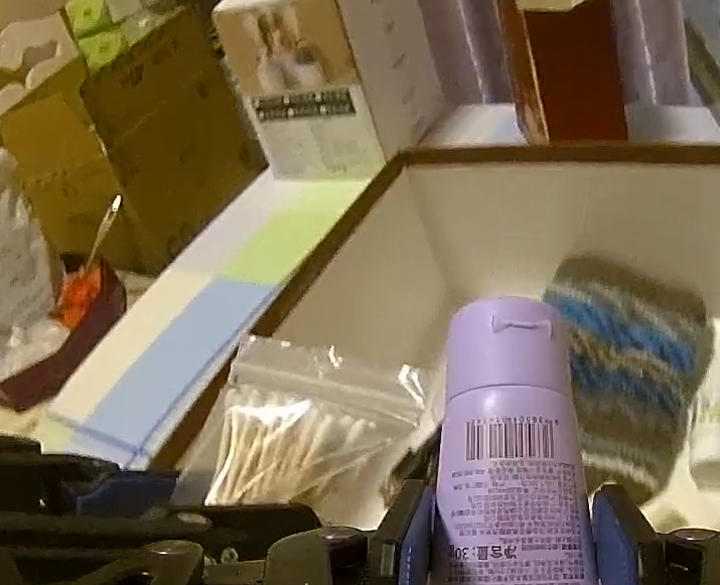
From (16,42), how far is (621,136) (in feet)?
4.35

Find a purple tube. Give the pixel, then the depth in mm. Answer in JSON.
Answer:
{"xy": [509, 489], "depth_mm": 128}

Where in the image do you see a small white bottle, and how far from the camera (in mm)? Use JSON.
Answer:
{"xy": [716, 435], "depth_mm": 310}

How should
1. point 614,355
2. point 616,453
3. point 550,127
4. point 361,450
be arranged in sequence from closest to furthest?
point 361,450 → point 616,453 → point 614,355 → point 550,127

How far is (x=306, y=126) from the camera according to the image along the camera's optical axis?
66.0 centimetres

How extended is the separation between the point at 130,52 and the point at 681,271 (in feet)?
3.59

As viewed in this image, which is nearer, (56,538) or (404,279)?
(56,538)

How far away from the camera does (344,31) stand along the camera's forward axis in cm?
57.8

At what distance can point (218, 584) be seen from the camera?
0.09 m

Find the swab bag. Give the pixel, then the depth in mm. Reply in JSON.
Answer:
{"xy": [304, 419], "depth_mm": 208}

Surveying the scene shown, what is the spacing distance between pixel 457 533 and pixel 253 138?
1491 mm

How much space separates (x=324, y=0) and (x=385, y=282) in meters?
0.27

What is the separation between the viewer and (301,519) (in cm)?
18.3

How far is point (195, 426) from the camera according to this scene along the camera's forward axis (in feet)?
1.01

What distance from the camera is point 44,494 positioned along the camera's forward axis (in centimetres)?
19.7

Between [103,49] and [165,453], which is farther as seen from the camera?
[103,49]

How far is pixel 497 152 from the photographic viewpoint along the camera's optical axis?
402 mm

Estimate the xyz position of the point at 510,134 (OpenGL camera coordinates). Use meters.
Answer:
(0.130, 0.141, -0.649)

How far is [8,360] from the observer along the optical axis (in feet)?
3.60

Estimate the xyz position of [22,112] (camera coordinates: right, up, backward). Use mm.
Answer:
(-589, 304, -1176)
